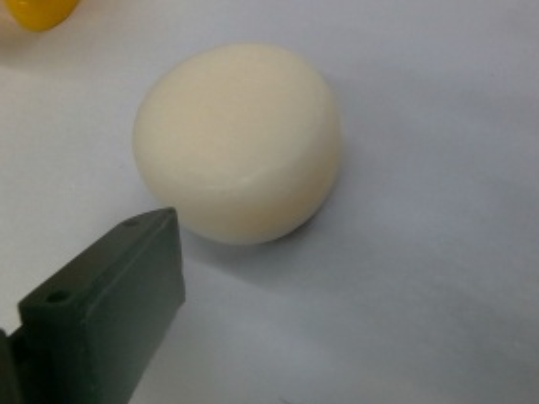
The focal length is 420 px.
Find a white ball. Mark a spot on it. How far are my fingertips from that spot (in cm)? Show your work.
Where the fingertips would meet: at (360, 223), depth ≈ 11.2 cm
White ball: at (237, 136), depth ≈ 12.4 cm
Forward = object depth - fingertip depth = 12.4 - 11.2 = 1.2 cm
Right of the fingertips ≈ -3.6 cm
Down from the fingertips ≈ -2.5 cm
Straight-line distance = sqrt(forward^2 + right^2 + down^2) = sqrt(1.2^2 + (-3.6)^2 + (-2.5)^2) = 4.5 cm
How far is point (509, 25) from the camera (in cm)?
18.2
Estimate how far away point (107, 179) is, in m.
0.164
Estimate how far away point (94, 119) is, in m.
0.178
